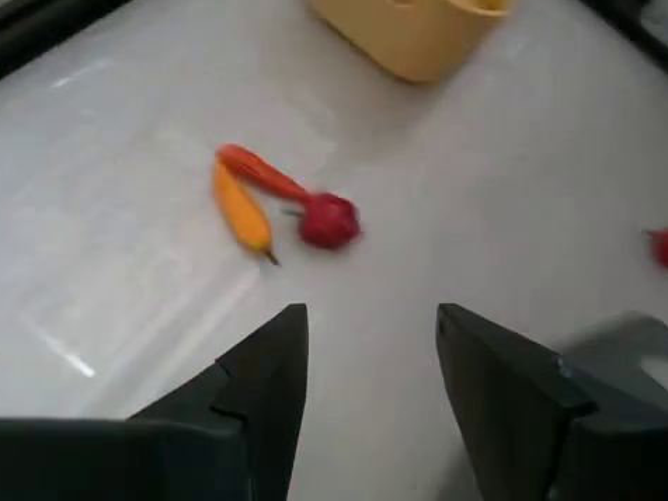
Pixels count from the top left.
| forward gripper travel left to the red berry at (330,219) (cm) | 13.8 |
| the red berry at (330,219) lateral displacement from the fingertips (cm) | 1.1 left |
